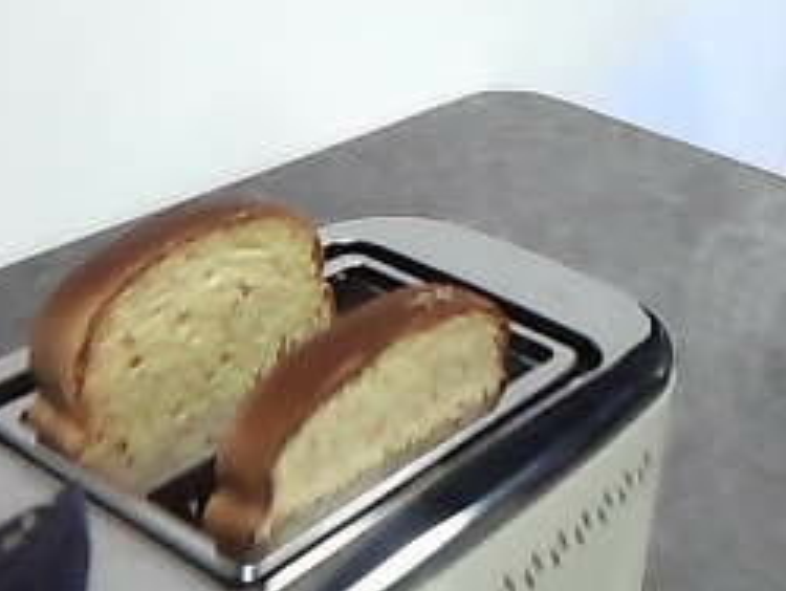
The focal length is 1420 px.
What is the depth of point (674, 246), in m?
0.97
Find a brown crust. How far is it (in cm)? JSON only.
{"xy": [303, 381], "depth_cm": 36.2}
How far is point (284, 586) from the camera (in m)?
0.35
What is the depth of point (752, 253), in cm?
96.7
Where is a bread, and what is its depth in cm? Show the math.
Pixel: (149, 344)
Edges: (56, 452), (283, 208)
Span in the image = sqrt((283 - 56)^2 + (452 - 208)^2) = 333 px
Physical span ≈ 10.0 cm
Depth = focal length * physical span / span in the image = 1420 * 10.0 / 333 = 42.6 cm
